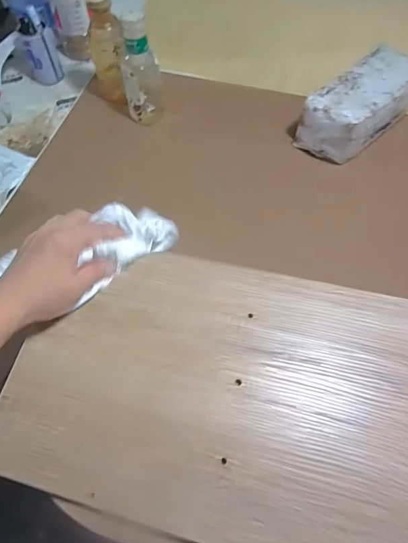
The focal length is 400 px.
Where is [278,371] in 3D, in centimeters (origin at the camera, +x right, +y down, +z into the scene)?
(6.5, 8.9, 36.9)

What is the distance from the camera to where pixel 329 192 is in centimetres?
75.1

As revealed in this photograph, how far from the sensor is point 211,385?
0.362 meters

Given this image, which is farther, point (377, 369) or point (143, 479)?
point (377, 369)

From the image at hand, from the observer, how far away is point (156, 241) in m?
0.463

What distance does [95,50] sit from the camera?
0.703 m

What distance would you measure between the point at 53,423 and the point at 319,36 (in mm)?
1112

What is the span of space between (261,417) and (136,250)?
0.647ft

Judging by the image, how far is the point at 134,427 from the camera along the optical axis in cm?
35.0

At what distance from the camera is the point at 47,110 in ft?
2.716

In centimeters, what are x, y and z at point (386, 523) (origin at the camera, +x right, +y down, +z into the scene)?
(13.2, 18.4, 31.6)

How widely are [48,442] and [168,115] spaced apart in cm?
62.9

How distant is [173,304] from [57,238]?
0.125 metres

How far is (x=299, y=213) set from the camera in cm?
77.1

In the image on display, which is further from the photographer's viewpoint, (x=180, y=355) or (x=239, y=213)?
(x=239, y=213)

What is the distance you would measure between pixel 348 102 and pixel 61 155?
1.681 ft

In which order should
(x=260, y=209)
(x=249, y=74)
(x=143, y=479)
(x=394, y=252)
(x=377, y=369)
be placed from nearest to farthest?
(x=143, y=479) < (x=377, y=369) < (x=394, y=252) < (x=260, y=209) < (x=249, y=74)

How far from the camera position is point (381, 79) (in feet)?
2.256

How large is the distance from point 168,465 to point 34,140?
718 mm

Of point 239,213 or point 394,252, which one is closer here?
point 394,252

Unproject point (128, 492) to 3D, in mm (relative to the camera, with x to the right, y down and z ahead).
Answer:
(-62, 176, 326)

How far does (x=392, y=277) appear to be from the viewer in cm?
69.8

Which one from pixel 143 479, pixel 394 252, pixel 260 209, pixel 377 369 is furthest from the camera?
pixel 260 209
